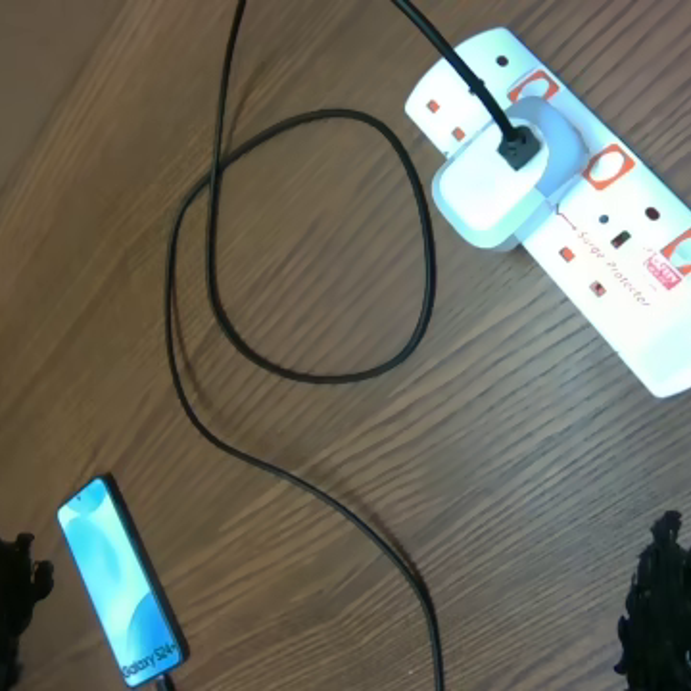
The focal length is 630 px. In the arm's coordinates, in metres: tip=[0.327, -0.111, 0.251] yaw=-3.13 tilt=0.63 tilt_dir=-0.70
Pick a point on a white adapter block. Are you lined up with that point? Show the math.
White adapter block: pixel (638, 262)
Spot straight below the gripper: (580, 398)
Error right in the picture ≈ 0.027 m
Error up in the picture ≈ 0.068 m
Picture right, in the arm's axes = (cos(yaw), sin(yaw)) = (cos(-3.13), sin(-3.13)) = (-1.000, -0.012)
Picture up, in the arm's axes = (-sin(yaw), cos(yaw)) = (0.012, -1.000)
Move = error right · picture right + error up · picture up = 0.027 · (-1.000, -0.012) + 0.068 · (0.012, -1.000) = (-0.026, -0.068) m
New position = tip + move = (0.327, -0.111) + (-0.026, -0.068) = (0.301, -0.179) m
Distance to move = √((-0.026)² + (-0.068)²) = 0.073 m
Lined up (within 0.02 m)? 0.073 ≥ 0.02, so no
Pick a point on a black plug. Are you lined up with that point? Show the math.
Black plug: pixel (519, 150)
Spot straight below the gripper: (580, 398)
Error right in the picture ≈ -0.020 m
Error up in the picture ≈ 0.115 m
Picture right, in the arm's axes = (cos(yaw), sin(yaw)) = (cos(-3.13), sin(-3.13)) = (-1.000, -0.012)
Picture up, in the arm's axes = (-sin(yaw), cos(yaw)) = (0.012, -1.000)
Move = error right · picture right + error up · picture up = -0.020 · (-1.000, -0.012) + 0.115 · (0.012, -1.000) = (0.021, -0.115) m
New position = tip + move = (0.327, -0.111) + (0.021, -0.115) = (0.348, -0.226) m
Distance to move = √(0.021² + (-0.115)²) = 0.117 m
Lined up (within 0.02 m)? 0.117 ≥ 0.02, so no
